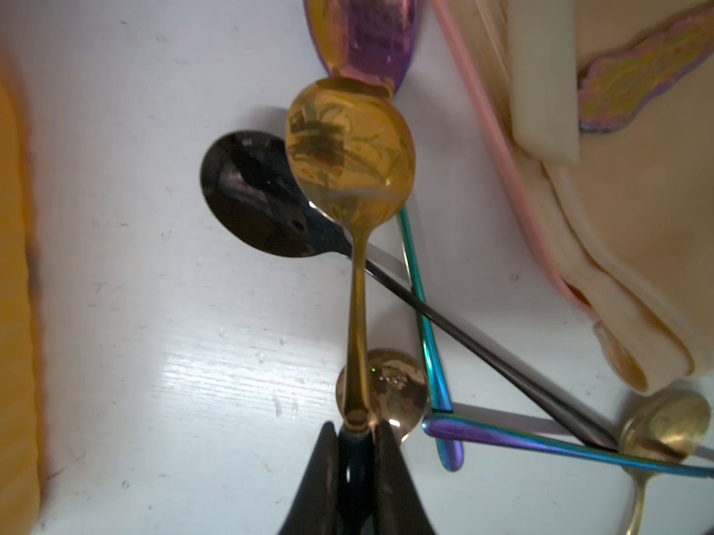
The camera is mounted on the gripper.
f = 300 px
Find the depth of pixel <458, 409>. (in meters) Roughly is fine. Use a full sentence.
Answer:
The camera sees pixel <458, 409> at a depth of 0.14 meters.
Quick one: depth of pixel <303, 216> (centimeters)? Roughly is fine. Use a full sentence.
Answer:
Pixel <303, 216> sits 11 centimeters from the camera.
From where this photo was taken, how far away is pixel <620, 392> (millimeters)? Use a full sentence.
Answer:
From the viewpoint of this photo, pixel <620, 392> is 144 millimeters away.
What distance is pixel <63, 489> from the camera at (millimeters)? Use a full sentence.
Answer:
Seen from the camera, pixel <63, 489> lies at a depth of 135 millimeters.
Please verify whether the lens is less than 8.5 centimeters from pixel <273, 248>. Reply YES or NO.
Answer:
NO
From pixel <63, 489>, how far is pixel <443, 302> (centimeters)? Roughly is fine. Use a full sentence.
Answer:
The vector from pixel <63, 489> to pixel <443, 302> has a length of 19 centimeters.
